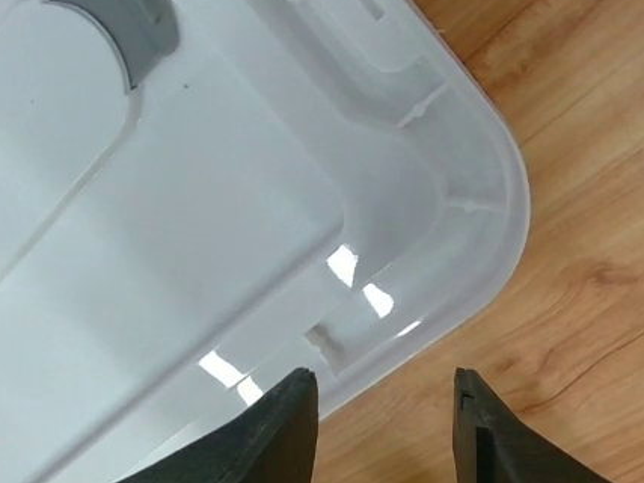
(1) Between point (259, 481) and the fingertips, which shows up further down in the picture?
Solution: point (259, 481)
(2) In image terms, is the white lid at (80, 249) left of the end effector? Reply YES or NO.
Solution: YES
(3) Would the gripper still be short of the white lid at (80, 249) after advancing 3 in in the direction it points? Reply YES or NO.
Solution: NO
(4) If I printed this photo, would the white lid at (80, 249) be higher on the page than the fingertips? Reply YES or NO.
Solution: YES
